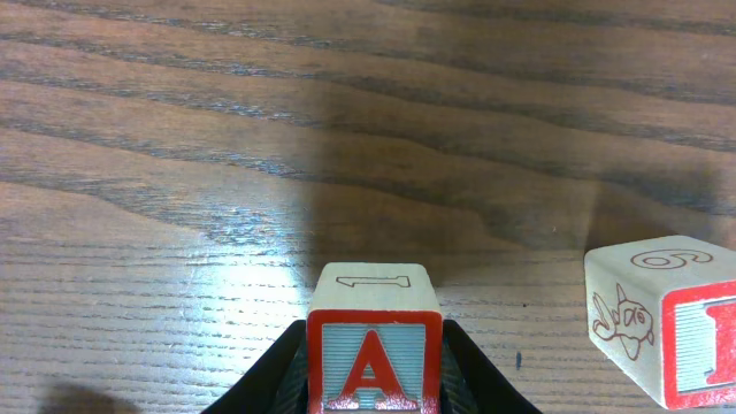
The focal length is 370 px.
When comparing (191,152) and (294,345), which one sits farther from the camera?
(191,152)

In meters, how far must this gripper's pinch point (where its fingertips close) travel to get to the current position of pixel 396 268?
0.021

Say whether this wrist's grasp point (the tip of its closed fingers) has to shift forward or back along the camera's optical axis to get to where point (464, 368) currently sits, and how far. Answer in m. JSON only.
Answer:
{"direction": "back", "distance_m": 0.027}

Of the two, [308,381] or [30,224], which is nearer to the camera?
[308,381]

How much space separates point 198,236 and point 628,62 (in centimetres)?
12.8

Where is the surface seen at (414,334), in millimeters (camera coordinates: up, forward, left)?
(-27, 80, -9)

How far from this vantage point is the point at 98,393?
0.385 feet

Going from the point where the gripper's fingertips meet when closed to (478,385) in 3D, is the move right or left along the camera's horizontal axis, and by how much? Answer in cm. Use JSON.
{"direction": "right", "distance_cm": 1.9}

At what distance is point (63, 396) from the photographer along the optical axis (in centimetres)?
11.7

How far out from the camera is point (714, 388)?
8.4cm

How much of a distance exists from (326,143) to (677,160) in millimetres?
99

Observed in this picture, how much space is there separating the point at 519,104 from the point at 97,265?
0.129 meters

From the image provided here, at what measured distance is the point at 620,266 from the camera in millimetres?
96

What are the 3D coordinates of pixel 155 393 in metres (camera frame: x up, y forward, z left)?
(-0.059, 0.117, 0.068)

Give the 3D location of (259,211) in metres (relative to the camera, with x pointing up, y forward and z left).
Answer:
(-0.001, 0.106, 0.032)

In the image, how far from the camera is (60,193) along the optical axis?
0.105m

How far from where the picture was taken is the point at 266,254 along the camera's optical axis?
0.109m

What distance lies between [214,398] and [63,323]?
0.167 ft

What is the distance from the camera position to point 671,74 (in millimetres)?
100

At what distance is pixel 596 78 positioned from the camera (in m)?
0.100

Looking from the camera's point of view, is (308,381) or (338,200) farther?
(338,200)

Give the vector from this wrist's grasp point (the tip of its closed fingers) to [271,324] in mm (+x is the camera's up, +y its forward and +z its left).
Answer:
(-2, 18, 29)

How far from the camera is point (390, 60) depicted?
0.099 metres

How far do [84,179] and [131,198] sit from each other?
0.55 inches

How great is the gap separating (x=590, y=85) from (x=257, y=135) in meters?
0.092
